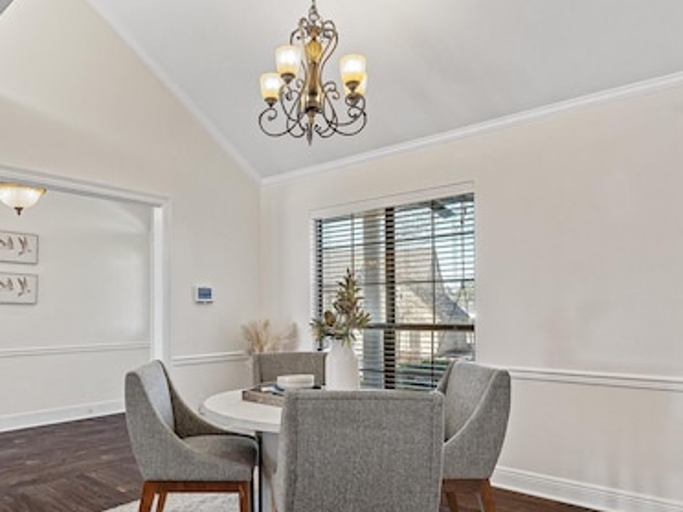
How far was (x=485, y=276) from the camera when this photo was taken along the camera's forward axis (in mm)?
3909

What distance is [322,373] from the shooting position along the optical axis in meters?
3.34

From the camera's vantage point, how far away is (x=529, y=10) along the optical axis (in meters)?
3.25

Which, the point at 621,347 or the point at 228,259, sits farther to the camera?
the point at 228,259

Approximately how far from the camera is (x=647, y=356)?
329 centimetres

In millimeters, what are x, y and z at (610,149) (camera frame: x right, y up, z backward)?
(1542, 606, -3493)

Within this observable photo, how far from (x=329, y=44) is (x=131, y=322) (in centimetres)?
406

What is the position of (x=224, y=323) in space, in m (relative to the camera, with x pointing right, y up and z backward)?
(-1.09, -0.63, -4.78)

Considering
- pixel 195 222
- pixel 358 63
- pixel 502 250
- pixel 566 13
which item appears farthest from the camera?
pixel 195 222

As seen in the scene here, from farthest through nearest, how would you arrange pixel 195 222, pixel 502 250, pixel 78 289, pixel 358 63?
pixel 78 289, pixel 195 222, pixel 502 250, pixel 358 63

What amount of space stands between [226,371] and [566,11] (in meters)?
3.60

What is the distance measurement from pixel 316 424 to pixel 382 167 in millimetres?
3097

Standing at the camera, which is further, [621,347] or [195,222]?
[195,222]

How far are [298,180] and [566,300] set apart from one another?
2.54 meters

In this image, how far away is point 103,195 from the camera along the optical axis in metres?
3.95

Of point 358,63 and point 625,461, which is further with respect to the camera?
point 625,461

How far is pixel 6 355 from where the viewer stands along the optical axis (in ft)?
15.8

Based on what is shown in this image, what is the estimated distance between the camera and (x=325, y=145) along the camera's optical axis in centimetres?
470

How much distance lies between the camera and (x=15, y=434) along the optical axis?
4.55 metres

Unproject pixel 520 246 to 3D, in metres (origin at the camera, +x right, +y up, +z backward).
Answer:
(1.14, 0.04, -3.77)

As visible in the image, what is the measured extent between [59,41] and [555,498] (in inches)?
180

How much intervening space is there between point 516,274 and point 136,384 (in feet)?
8.47

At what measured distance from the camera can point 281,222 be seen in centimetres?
514
